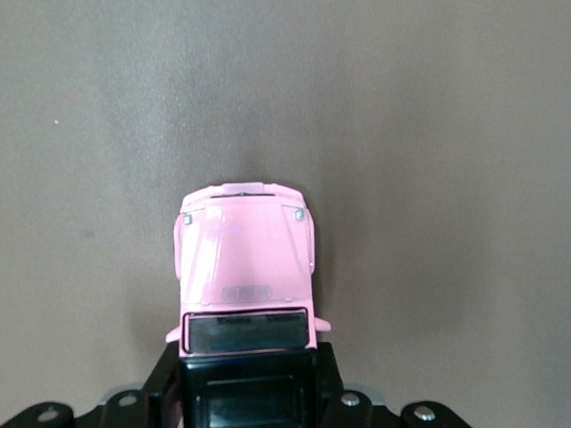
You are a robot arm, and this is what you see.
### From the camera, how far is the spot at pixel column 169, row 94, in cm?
Around 16 centimetres.

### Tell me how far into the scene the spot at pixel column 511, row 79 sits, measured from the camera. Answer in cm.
It's about 17 centimetres away.

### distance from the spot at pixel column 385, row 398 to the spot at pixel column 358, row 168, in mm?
My estimate is 101 millimetres.

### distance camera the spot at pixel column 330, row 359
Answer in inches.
Estimated at 6 inches.

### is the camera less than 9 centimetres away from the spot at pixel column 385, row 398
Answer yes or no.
No.

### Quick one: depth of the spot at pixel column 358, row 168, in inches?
It's roughly 7 inches from the lens.

